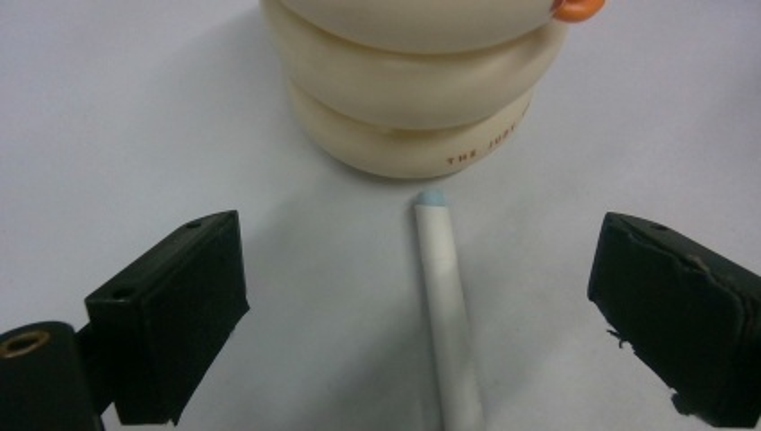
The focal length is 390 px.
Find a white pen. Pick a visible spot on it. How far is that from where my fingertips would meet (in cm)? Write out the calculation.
Where the fingertips would meet: pixel (413, 242), depth ≈ 11.4 cm
White pen: pixel (458, 394), depth ≈ 12.1 cm
Forward = object depth - fingertip depth = 12.1 - 11.4 = 0.7 cm
Right of the fingertips ≈ 1.5 cm
Down from the fingertips ≈ 4.8 cm
Distance = sqrt(forward^2 + right^2 + down^2) = sqrt(0.7^2 + 1.5^2 + 4.8^2) = 5.1 cm
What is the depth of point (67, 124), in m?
0.172
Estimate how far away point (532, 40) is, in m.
0.104
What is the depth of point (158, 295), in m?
0.066
